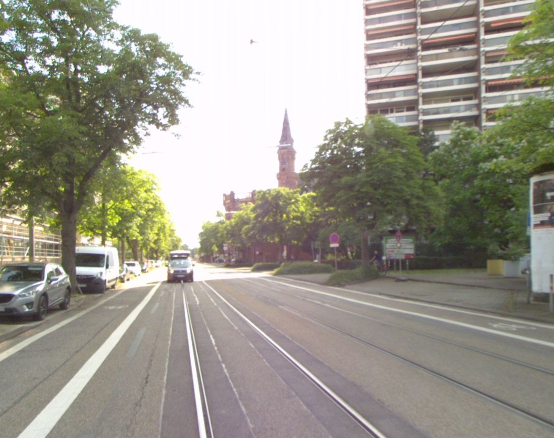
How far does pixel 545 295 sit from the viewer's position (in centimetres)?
1396

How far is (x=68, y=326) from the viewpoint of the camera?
437 inches

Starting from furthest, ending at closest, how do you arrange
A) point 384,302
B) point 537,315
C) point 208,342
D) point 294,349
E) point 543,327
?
point 384,302 > point 537,315 > point 543,327 > point 208,342 > point 294,349

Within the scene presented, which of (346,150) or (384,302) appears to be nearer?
(384,302)

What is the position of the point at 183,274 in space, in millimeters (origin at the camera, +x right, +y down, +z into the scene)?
(-6272, 3707, 27907)

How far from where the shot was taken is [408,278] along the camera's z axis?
78.0 feet

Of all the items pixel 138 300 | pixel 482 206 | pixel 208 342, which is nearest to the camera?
pixel 208 342

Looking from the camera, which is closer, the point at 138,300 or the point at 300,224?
the point at 138,300

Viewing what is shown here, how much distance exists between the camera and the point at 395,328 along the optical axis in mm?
9274

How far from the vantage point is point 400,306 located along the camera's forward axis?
13.5 meters

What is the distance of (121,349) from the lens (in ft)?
25.7

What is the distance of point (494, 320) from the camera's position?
10500mm

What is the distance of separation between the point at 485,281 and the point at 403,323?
11.4 metres

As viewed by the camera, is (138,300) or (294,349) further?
(138,300)

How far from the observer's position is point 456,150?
112ft

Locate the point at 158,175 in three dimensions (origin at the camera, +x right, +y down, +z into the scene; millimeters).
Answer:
(-12717, -4594, 45658)

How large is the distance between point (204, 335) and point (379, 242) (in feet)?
118

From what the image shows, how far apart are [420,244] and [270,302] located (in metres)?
28.9

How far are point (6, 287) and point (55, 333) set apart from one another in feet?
8.34

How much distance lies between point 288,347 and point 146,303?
33.0 ft

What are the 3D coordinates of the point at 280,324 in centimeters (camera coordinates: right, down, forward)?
(10, 260, 1025)

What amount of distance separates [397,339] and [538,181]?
12134mm

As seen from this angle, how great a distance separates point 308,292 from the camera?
18525mm
